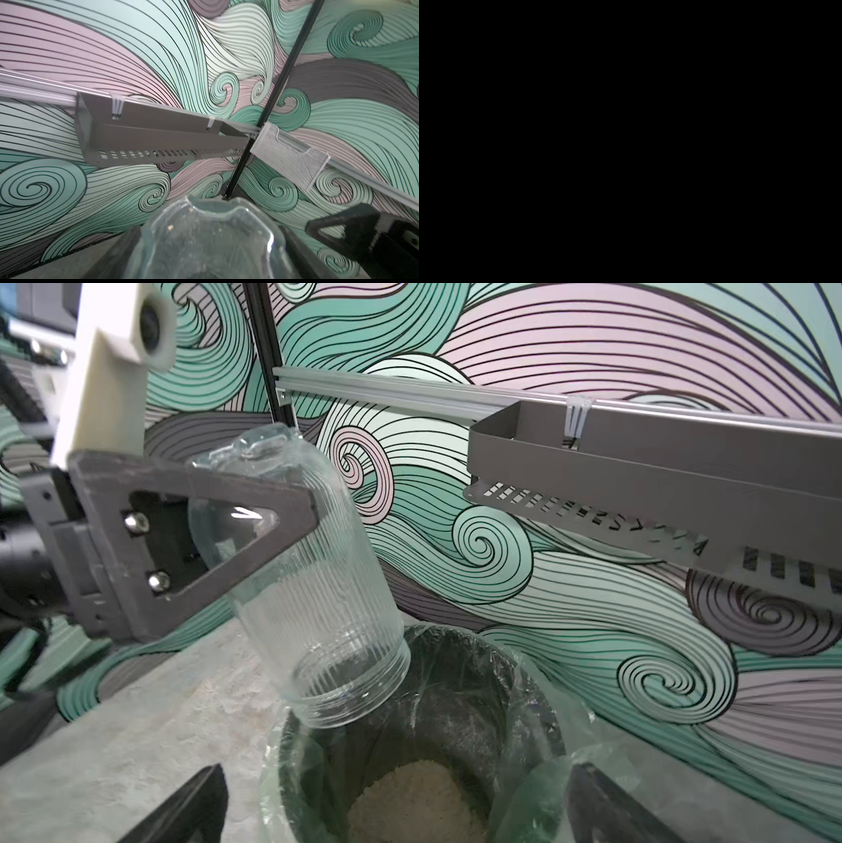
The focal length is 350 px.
- the oatmeal located at (416, 810) relative offset (hand frame): Right by 29 mm, down by 327 mm, forward by 200 mm.
- gap fingertips the jar located at (314, 623): 88 mm.
